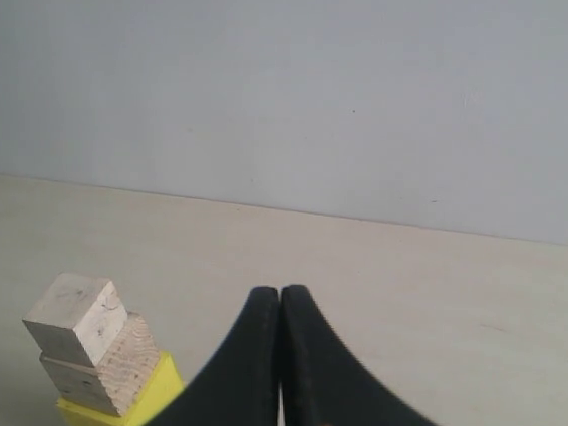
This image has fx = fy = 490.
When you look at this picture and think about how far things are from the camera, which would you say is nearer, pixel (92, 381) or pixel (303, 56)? Going with pixel (92, 381).
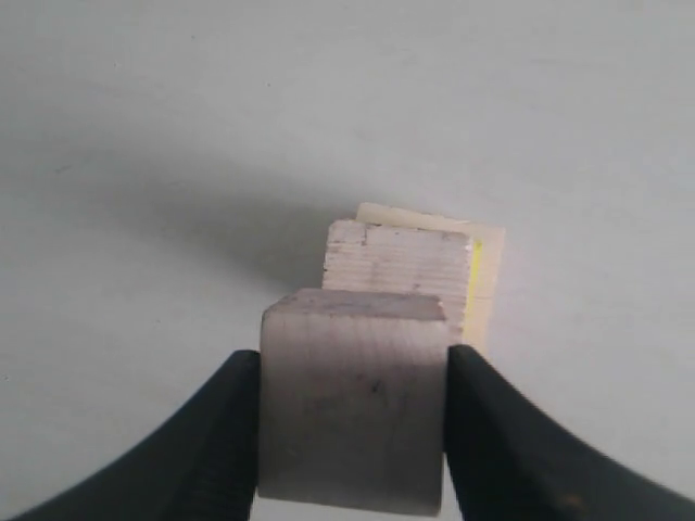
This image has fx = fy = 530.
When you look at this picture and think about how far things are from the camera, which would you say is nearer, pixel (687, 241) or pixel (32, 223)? Going with pixel (687, 241).
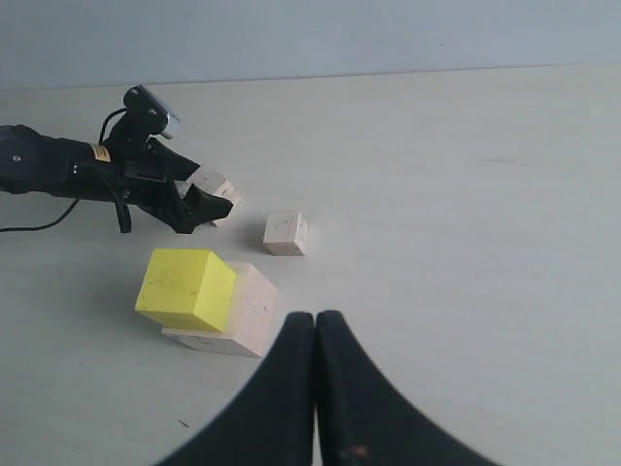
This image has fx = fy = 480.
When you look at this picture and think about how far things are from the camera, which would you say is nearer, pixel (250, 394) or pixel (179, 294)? Going with pixel (250, 394).
